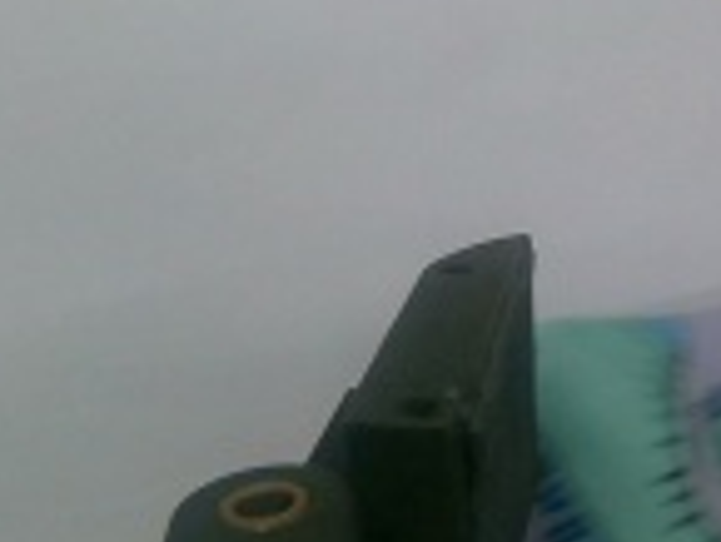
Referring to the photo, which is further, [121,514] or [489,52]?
[489,52]

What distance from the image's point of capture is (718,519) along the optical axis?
0.151 metres

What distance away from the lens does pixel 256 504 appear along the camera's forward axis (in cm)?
7.7

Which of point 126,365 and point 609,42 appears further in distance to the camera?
point 609,42

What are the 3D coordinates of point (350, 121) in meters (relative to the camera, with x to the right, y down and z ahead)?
(-0.001, -0.026, 0.194)

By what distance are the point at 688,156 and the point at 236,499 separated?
14.7 centimetres

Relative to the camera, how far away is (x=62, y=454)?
15.3 centimetres

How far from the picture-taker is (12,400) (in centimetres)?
15.7

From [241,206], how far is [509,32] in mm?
68

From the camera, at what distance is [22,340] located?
6.40 inches

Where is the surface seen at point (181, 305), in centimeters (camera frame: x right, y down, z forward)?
(-2.5, 0.5, 16.9)

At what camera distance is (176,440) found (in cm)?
15.6

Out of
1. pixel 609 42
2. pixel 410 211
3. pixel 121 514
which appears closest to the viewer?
pixel 121 514

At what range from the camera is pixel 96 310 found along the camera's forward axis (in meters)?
0.167

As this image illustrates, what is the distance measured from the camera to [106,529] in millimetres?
148

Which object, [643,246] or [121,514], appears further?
[643,246]

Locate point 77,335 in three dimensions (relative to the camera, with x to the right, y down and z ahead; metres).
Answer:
(-0.038, 0.009, 0.164)

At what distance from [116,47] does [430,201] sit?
0.058m

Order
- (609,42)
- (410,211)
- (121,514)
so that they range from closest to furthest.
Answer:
(121,514), (410,211), (609,42)

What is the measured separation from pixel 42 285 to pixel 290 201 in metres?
0.038

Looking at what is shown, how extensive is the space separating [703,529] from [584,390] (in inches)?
1.09

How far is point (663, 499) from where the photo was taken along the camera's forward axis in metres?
0.153

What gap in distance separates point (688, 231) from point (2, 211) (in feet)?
0.361
